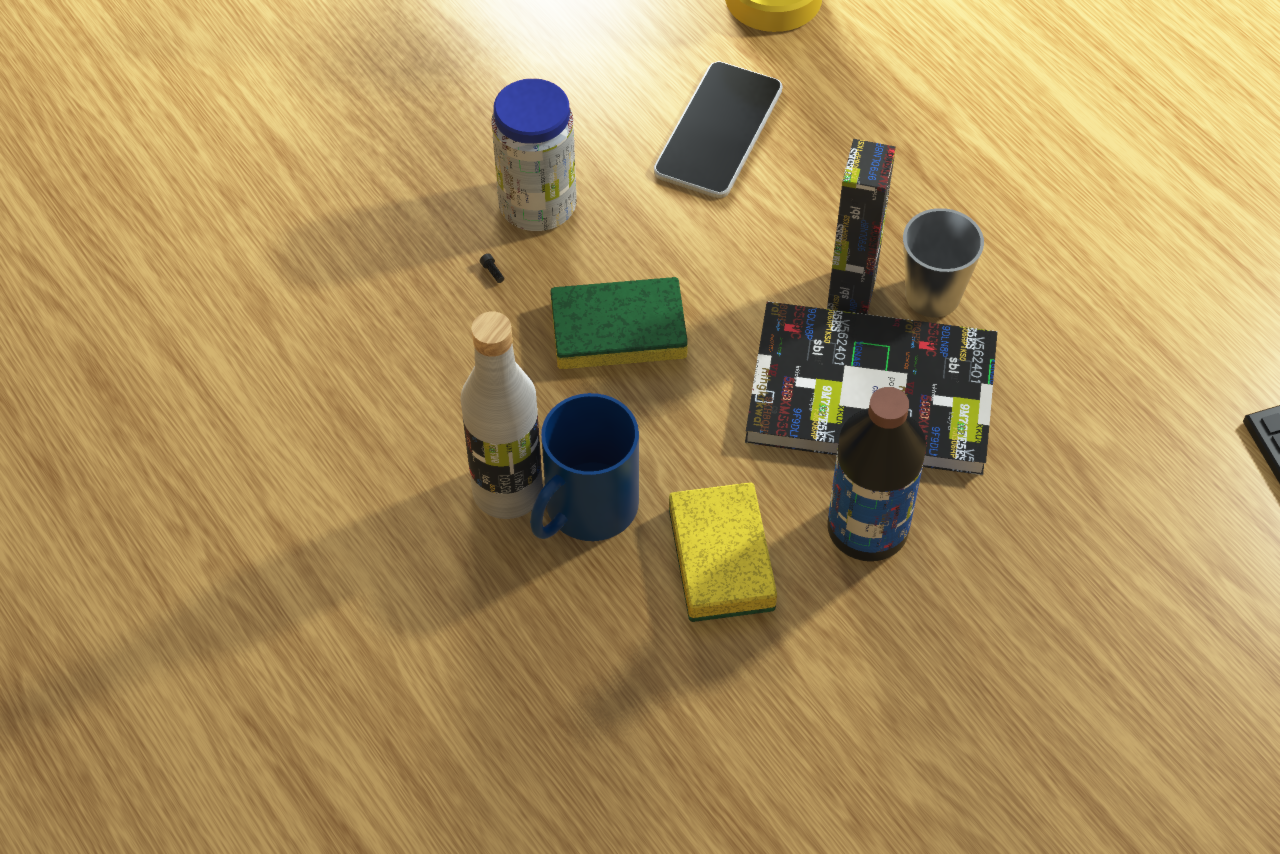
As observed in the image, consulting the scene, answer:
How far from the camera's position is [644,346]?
185.0cm

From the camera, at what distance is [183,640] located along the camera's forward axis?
171.9 centimetres

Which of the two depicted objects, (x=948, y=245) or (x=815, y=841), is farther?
(x=948, y=245)

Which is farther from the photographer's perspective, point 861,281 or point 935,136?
point 935,136

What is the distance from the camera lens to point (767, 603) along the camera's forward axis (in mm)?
1719

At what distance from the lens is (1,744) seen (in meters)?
1.669

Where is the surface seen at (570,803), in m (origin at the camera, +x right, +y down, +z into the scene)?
(-0.054, 0.291, 1.641)

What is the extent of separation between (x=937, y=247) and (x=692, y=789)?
21.78 inches

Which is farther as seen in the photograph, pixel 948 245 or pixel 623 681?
pixel 948 245

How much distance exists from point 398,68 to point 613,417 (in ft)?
1.688

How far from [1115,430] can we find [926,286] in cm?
20.4

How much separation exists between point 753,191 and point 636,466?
0.374m

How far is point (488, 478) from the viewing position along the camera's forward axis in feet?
5.685

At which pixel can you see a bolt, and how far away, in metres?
(490, 265), 1.917 metres

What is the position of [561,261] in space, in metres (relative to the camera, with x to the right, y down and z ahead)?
(-0.071, -0.151, 1.932)

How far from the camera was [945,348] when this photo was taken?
185.5 cm

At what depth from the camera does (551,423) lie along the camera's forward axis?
67.86 inches

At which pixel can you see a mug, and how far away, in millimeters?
(588, 447), 1788 millimeters

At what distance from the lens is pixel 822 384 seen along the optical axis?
183.4 cm
